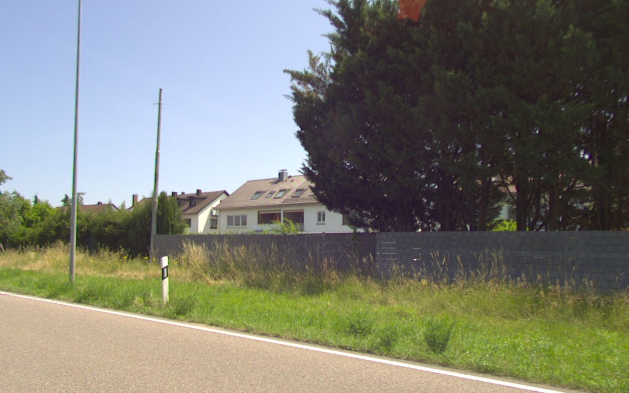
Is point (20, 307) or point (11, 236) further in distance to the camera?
point (11, 236)

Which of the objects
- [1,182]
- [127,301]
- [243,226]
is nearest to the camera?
[127,301]

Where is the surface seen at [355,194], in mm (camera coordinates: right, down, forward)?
(1612, -56, 19780)

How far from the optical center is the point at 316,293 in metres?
11.7

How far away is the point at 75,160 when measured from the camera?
13.6 meters

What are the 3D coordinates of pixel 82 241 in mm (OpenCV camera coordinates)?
(-16309, 3048, 33878)

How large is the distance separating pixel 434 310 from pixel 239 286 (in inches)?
230

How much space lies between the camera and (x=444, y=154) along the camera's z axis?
53.5 feet

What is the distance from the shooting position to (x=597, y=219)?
16533mm

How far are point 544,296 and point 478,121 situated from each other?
5.81 metres

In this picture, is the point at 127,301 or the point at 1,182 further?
the point at 1,182

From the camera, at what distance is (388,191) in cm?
1607

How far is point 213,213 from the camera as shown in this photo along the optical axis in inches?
2631

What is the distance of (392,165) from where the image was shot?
16.3 meters

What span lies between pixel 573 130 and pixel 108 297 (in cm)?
1154

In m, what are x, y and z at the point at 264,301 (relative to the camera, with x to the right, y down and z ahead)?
(-1.10, 2.26, 10.76)

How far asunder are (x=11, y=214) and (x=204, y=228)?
31.5m

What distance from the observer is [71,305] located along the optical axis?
1083 cm

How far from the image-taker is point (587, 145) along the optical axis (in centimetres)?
1348

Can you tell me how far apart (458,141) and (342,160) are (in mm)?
4454

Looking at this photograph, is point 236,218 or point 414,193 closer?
point 414,193

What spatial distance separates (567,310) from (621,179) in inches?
368

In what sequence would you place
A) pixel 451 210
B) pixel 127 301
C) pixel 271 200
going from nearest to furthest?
pixel 127 301 < pixel 451 210 < pixel 271 200
